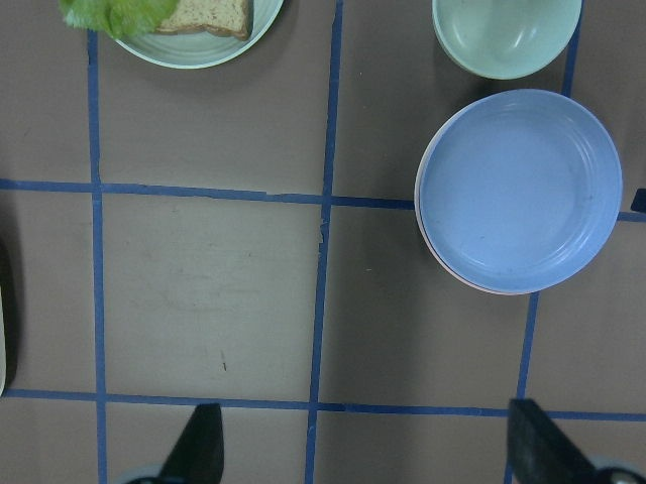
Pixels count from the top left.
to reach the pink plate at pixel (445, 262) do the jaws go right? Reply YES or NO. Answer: YES
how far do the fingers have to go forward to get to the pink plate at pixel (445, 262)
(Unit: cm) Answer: Still 32.5 cm.
